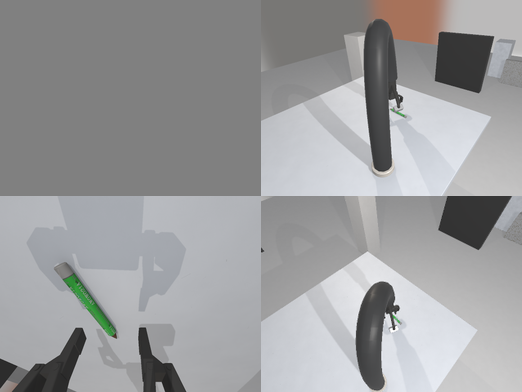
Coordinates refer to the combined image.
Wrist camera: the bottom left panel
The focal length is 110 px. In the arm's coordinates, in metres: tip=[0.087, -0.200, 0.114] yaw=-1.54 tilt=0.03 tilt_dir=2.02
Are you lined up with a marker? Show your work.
Marker: pixel (84, 297)
Going straight down, the gripper lands at: (115, 315)
Gap right in the picture: about -0.028 m
Gap up in the picture: about 0.039 m
Picture right, in the arm's axes = (cos(yaw), sin(yaw)) = (cos(-1.54), sin(-1.54)) = (0.031, -1.000)
Picture up, in the arm's axes = (-sin(yaw), cos(yaw)) = (1.000, 0.031)
Move = gap right * picture right + gap up * picture up = -0.028 * (0.031, -1.000) + 0.039 * (1.000, 0.031) = (0.038, 0.029) m
New position = tip + move = (0.087, -0.200) + (0.038, 0.029) = (0.125, -0.171) m
Length of the move = sqrt(0.038^2 + 0.029^2) = 0.048 m
Lined up (within 0.02 m)? 0.048 >= 0.02, so no
